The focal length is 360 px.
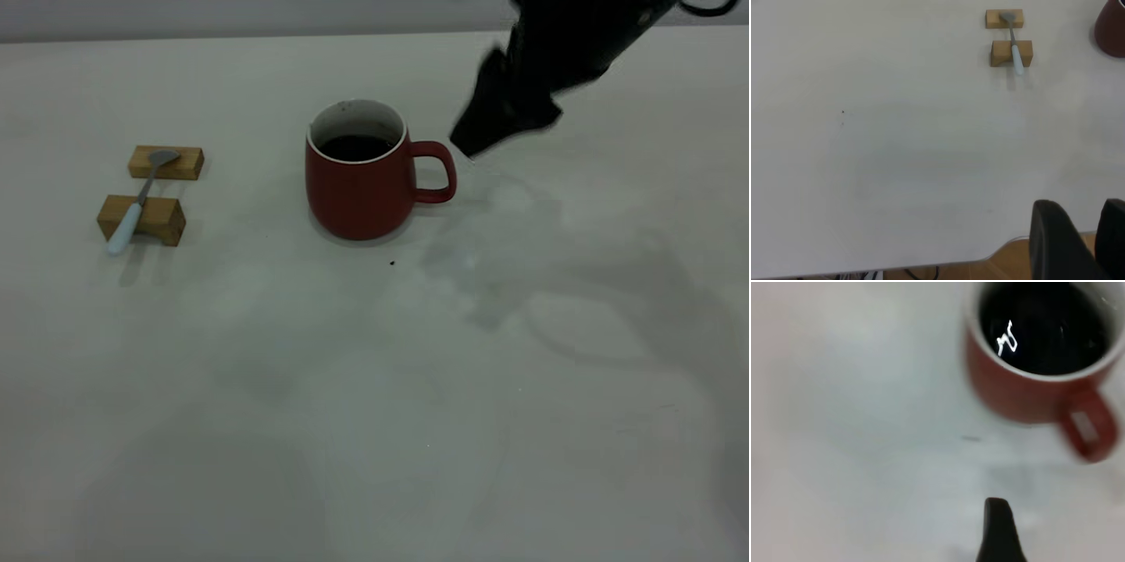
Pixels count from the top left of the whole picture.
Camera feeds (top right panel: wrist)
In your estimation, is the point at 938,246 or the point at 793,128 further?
the point at 793,128

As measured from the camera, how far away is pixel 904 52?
23.94 inches

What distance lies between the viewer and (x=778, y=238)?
1.546ft

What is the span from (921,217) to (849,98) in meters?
0.226

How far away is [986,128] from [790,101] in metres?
0.309

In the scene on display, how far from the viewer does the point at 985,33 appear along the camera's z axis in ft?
2.046

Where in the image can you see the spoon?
(1014, 44)

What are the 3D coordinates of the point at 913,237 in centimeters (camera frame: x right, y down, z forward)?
(-3.7, 12.2, 46.8)

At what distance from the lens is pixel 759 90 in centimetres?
57.8

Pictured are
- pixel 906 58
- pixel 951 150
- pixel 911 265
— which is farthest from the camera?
pixel 906 58

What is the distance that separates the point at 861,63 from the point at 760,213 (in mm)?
278

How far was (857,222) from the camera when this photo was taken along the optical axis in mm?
479

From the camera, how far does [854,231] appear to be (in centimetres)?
47.3

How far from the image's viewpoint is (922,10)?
0.651 meters

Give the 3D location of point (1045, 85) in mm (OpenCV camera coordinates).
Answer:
(165, -93, 572)

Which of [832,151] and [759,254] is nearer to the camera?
[759,254]

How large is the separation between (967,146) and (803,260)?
0.877 feet

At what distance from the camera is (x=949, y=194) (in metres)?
0.494
